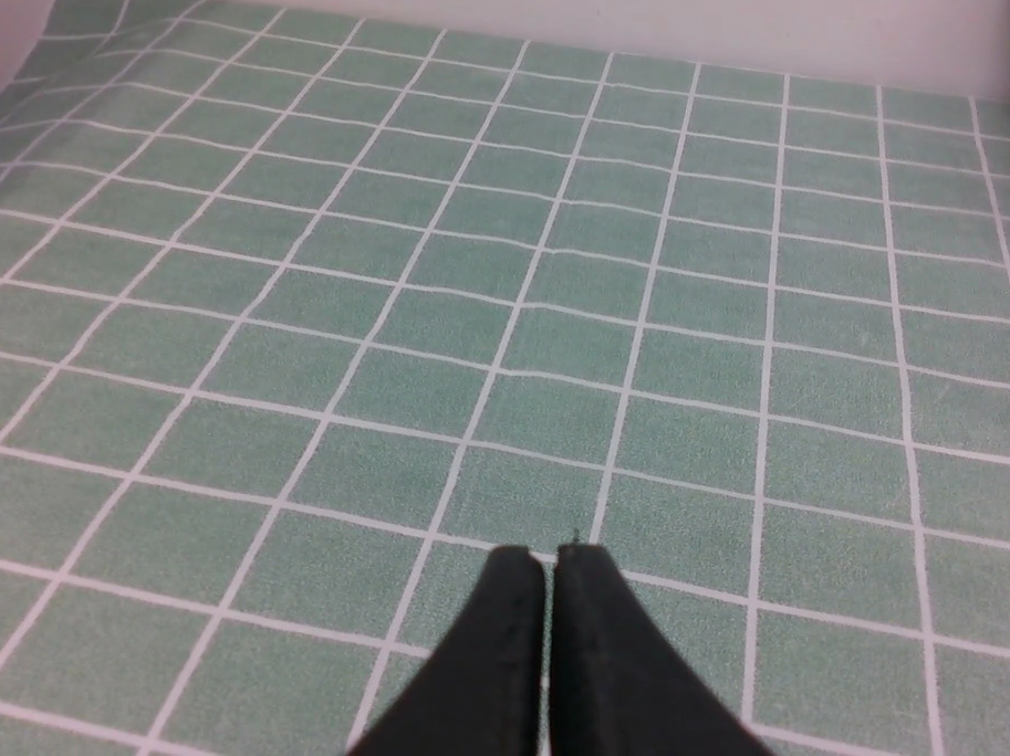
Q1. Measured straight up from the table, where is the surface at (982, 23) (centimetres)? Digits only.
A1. 3.6

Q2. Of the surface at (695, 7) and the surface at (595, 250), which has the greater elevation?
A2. surface at (695, 7)

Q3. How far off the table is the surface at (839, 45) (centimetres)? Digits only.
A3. 1.6

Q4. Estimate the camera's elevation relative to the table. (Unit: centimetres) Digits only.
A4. 22.4

